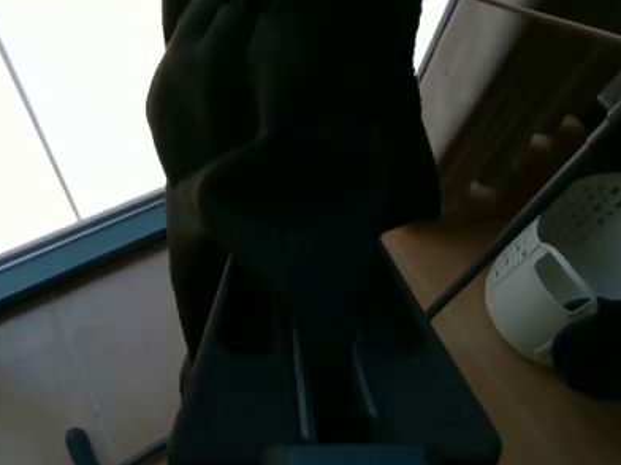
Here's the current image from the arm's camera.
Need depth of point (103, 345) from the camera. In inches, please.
~44.0 in
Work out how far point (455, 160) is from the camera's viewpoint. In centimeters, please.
~121.1 cm
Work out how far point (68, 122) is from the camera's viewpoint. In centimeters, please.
~97.0 cm
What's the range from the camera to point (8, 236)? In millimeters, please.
~1142 mm
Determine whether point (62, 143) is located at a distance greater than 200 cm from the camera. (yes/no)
no
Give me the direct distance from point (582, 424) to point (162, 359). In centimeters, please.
~95.3 cm
